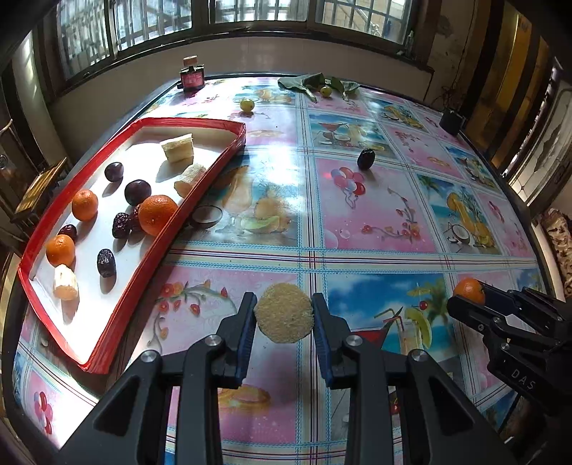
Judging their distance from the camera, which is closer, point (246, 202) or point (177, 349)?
point (177, 349)

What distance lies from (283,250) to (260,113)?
10.14 inches

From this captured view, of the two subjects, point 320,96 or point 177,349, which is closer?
point 177,349

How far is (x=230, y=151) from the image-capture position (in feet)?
0.69

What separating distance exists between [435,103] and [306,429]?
164.2cm

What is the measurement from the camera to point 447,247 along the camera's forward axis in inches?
7.36

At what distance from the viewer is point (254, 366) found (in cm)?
12.5

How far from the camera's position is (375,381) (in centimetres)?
5.3

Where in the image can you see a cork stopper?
[190, 60]

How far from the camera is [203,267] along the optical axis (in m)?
0.16

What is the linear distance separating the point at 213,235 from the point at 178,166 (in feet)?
0.37

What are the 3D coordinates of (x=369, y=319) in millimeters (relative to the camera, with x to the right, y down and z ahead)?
(63, 57, 146)

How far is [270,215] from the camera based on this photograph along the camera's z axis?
0.19 meters

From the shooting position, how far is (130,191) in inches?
6.82

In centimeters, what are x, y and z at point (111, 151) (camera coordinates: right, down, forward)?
(-25.0, -13.1, 22.6)

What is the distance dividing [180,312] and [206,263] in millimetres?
43

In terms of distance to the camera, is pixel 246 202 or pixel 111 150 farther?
pixel 111 150

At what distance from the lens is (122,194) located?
7.83 inches
